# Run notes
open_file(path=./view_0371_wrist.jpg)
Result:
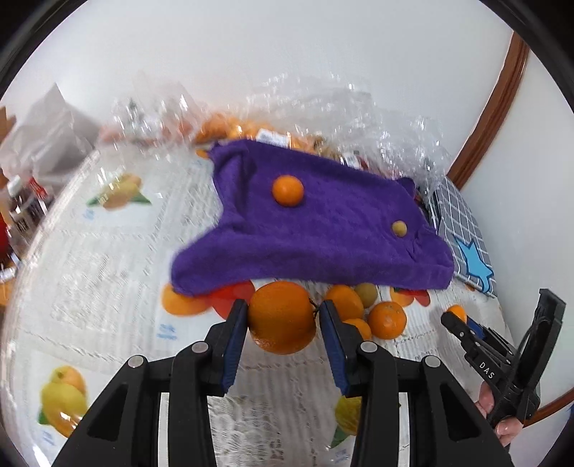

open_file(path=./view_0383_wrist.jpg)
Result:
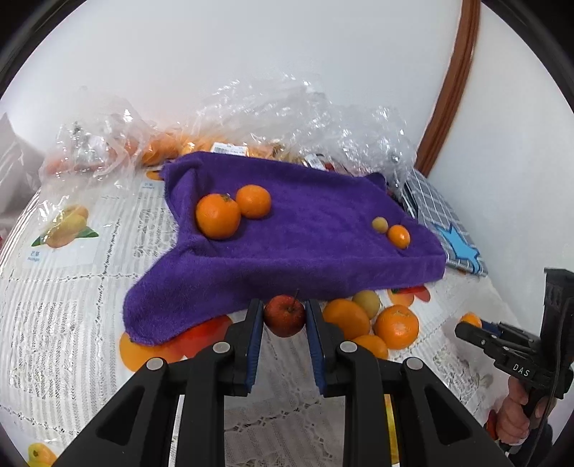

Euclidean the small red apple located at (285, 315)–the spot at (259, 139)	33.9 centimeters
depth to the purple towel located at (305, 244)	23.6 centimeters
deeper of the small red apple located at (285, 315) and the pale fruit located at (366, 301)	The pale fruit
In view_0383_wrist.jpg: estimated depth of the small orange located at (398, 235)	28.4 centimeters
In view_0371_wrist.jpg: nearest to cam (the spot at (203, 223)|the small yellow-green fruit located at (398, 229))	The spot at (203, 223)
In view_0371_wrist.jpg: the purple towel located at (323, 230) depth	27.3 centimeters
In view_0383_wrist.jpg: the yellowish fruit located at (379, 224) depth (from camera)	30.1 centimeters
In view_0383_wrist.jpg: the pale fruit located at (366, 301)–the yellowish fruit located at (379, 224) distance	16.7 centimeters
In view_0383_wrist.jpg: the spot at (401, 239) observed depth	28.2 centimeters
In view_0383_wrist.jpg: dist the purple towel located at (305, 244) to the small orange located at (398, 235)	14.9 centimeters
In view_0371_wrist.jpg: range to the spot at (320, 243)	25.8 centimeters
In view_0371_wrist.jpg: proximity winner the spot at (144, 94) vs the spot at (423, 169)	The spot at (144, 94)
